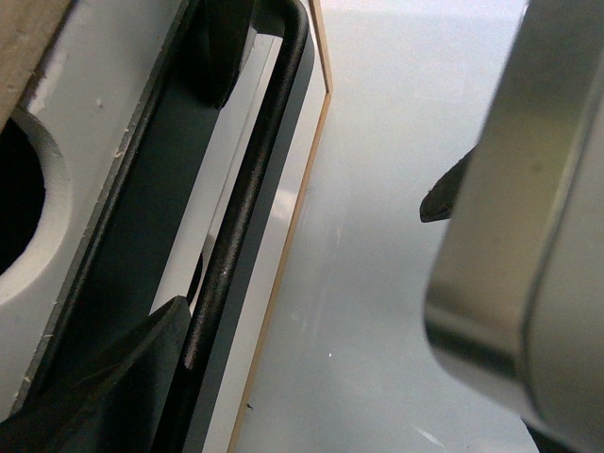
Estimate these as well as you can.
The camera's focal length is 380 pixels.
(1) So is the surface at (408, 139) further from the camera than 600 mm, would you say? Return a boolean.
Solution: false
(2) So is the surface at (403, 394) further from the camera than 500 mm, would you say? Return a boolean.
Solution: false
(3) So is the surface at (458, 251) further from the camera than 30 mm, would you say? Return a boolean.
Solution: true
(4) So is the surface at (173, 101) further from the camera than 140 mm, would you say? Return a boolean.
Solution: false
